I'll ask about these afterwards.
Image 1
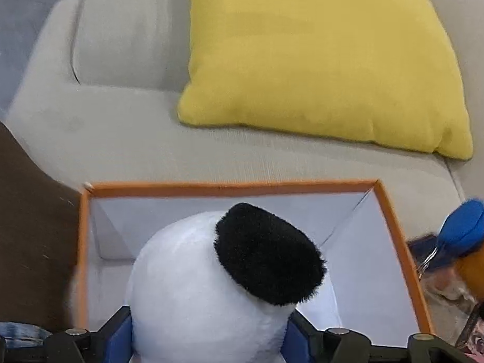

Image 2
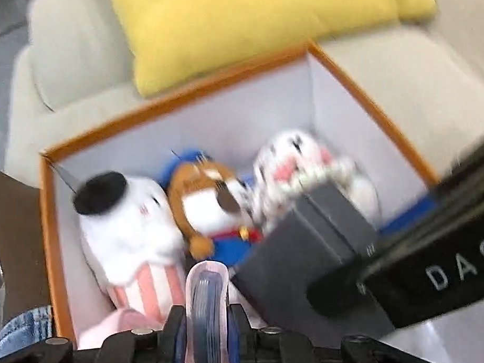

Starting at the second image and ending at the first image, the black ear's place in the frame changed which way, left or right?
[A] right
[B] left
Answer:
A
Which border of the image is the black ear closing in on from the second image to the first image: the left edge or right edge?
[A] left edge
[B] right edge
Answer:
B
